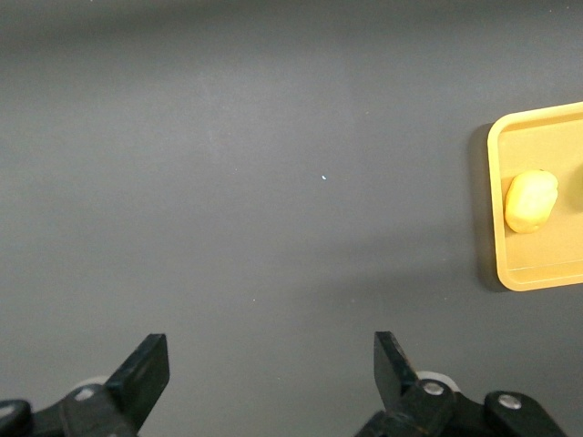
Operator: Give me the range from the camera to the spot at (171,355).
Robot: 590 millimetres.
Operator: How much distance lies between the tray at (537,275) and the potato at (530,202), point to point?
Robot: 131 millimetres.
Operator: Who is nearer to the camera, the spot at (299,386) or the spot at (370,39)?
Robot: The spot at (370,39).
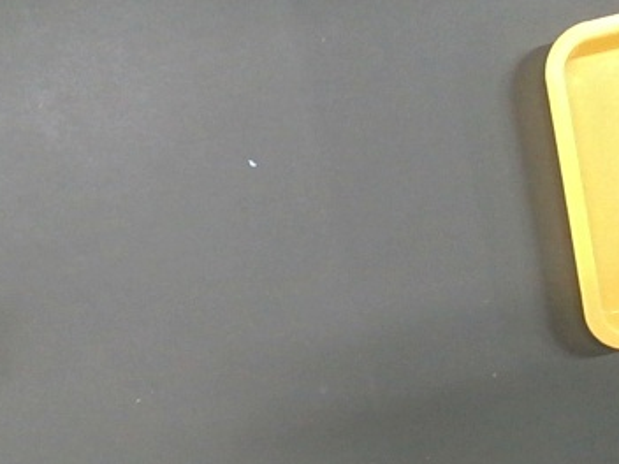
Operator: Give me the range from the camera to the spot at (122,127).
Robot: 552 millimetres.
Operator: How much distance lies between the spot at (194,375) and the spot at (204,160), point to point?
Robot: 182 millimetres.
